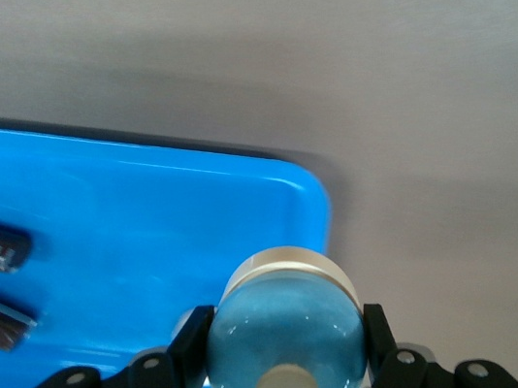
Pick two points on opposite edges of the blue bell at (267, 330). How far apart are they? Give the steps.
Real size ≈ 5.4 cm
Edges: (210, 330), (364, 330)
Apparent size = 364 − 210 = 154 px
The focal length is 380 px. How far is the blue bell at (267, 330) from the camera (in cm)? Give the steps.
Distance from the camera = focal length × real size / apparent size = 380 × 5.4 / 154 = 13.3 cm
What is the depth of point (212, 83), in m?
0.256
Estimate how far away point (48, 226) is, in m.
0.302
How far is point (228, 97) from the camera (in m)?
0.259
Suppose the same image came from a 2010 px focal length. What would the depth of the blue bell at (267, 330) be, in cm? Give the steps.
Distance from the camera = focal length × real size / apparent size = 2010 × 5.4 / 154 = 70.5 cm
